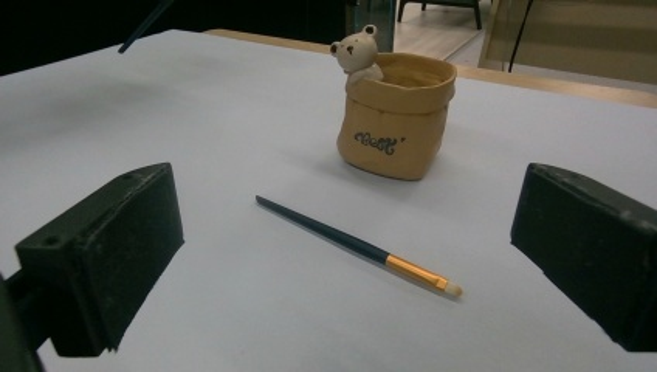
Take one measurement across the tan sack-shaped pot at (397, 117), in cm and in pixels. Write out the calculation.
Actual size ~ 9.7 cm
Edge pixels: (366, 170), (396, 53)
Size in pixels = sqrt((396 - 366)**2 + (170 - 53)**2) = 121 px
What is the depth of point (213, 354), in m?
0.17
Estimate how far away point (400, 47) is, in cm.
267.8
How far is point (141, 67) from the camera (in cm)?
51.7
